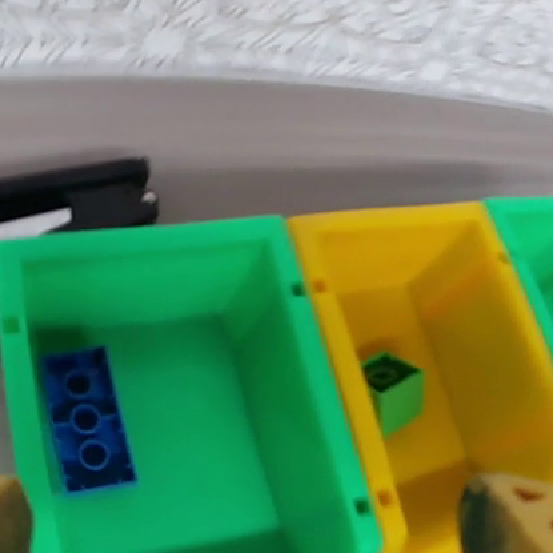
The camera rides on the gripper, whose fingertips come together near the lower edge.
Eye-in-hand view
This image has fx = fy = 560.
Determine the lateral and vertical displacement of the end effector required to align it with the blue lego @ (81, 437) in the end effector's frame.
Left by 6.7 centimetres; down by 9.2 centimetres
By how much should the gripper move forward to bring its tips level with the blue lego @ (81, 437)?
10.1 centimetres
